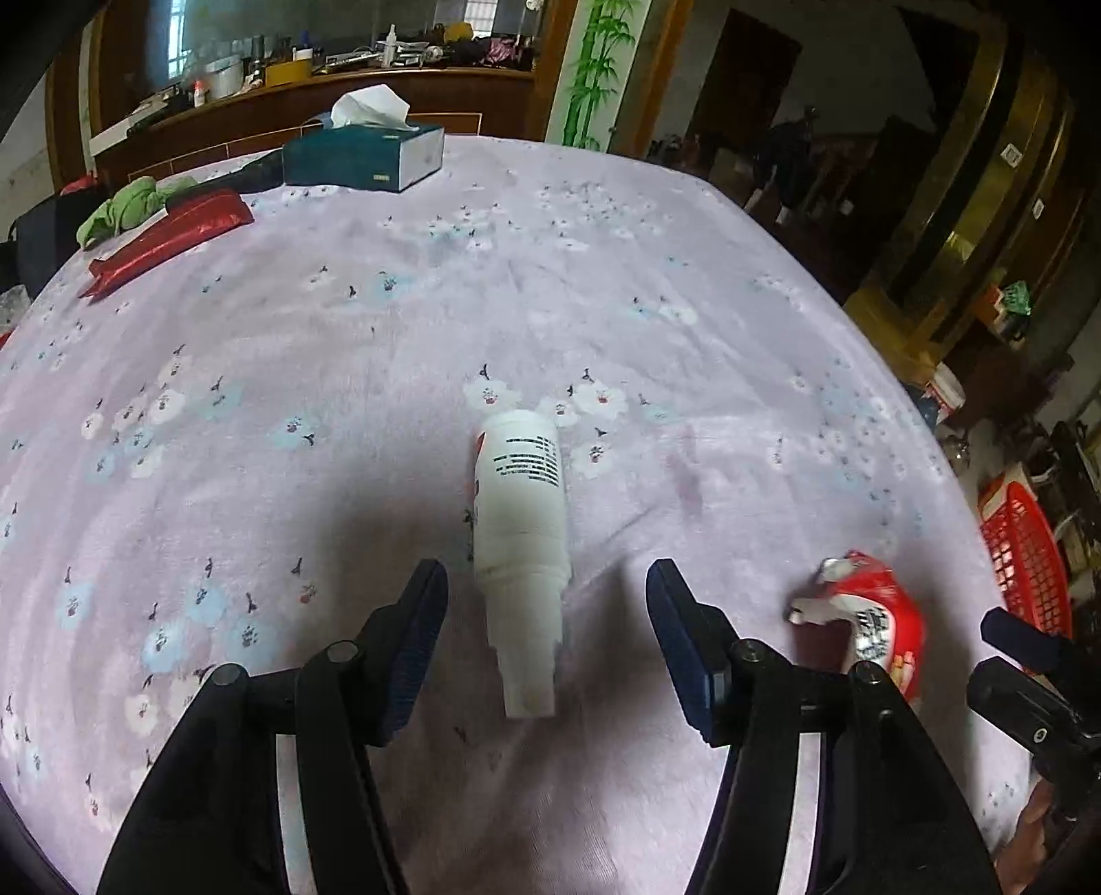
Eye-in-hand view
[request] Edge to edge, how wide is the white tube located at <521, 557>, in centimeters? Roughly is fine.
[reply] 3 cm
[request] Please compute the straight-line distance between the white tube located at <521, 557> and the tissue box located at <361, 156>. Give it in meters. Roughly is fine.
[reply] 0.37 m
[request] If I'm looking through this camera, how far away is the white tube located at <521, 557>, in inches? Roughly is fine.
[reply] 5 in
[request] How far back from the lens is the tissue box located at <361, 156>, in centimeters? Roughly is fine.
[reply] 28 cm
